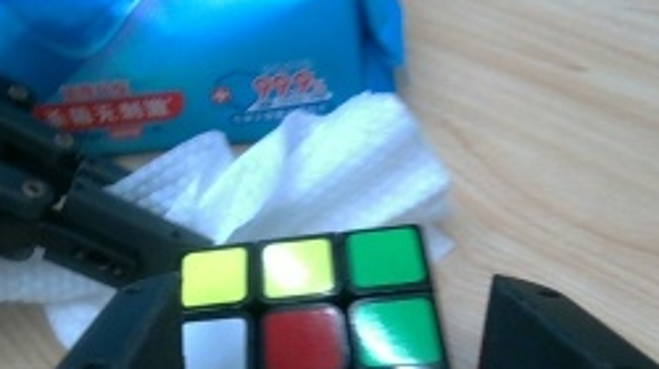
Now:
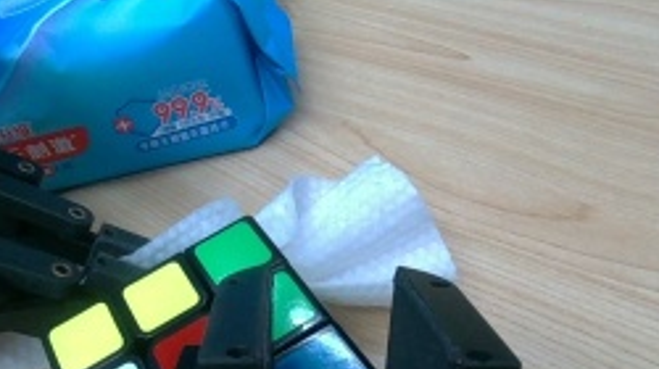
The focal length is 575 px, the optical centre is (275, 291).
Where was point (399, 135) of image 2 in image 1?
[501, 143]
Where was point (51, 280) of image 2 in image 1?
moved
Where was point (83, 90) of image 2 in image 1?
[187, 55]
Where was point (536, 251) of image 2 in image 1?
[638, 288]
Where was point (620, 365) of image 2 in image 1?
out of view
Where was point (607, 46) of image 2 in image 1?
out of view
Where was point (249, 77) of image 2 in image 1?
[357, 63]
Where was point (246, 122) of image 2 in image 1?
hidden
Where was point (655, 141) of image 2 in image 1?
out of view
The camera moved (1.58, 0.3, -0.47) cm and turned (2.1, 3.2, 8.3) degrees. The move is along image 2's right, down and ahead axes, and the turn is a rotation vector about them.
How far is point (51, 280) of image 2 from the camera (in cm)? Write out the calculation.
In image 1: it moved, so can't triangulate
Depth ≈ 13.7 cm
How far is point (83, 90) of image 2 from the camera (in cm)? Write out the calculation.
In image 1: (187, 55)
Lens distortion: small
With the camera's turn undone = (187, 55) rotated by (-2.1, -3.2, -8.3) degrees = (124, 94)
Disparity in x = 124 - 83 = 41 px
Pixels from centre = 124 - 275 = -151 px
Depth = (focal length · move right - pixels from centre · move ahead) / disparity = (575 · 1.58 - (-151) · (-0.47)) / 41 = (908.5 - 70.97) / 41 = 837.53 / 41 = 20.4 cm
